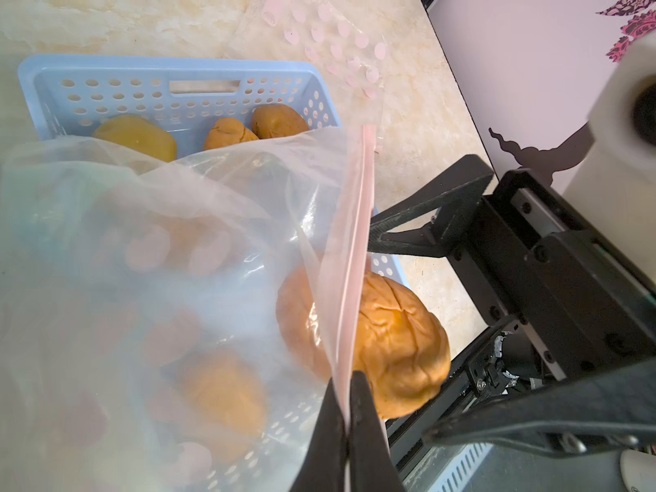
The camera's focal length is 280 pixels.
### Which would the camera see as farther away: the blue basket at pixel (159, 68) or point (469, 35)?
Point (469, 35)

### Tell me the distance from the viewpoint to point (337, 436).
2.7 inches

### Identify whichever of point (386, 105) and point (627, 285) lies farther from the camera.
Point (386, 105)

